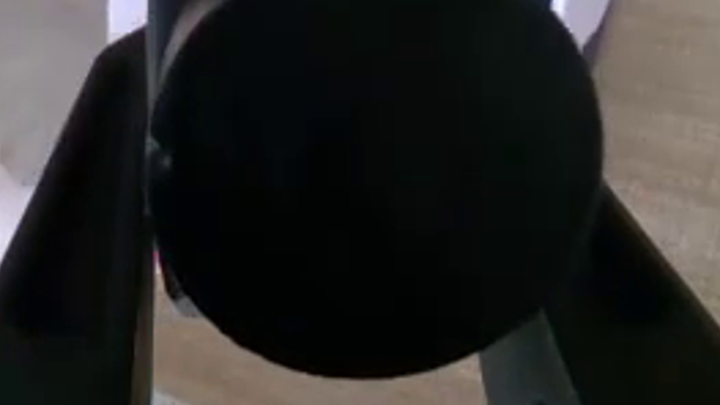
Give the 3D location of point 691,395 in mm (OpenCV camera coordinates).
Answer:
(28, 16, 83)

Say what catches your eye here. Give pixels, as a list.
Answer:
- pack (357, 138)

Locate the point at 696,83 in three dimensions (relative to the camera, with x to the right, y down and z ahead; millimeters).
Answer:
(103, -38, 295)

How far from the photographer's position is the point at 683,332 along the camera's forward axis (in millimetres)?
89

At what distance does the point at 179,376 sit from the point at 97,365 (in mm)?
293

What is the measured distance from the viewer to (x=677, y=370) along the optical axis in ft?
0.279

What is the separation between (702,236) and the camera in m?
0.293

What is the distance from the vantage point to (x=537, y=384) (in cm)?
9.0

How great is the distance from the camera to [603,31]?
0.305 metres

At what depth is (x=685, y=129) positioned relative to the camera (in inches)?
11.64

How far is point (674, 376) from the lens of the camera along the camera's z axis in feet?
0.278

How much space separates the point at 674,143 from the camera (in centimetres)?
29.6
